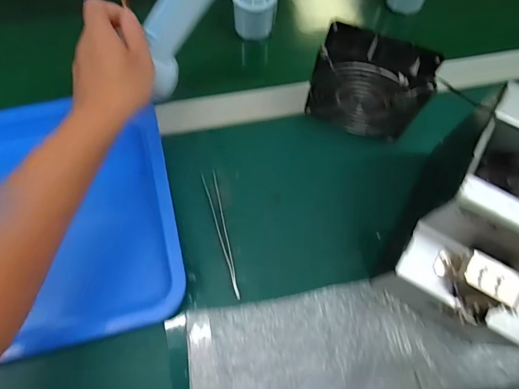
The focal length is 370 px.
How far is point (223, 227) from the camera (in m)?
0.40
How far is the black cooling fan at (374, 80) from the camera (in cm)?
40.5
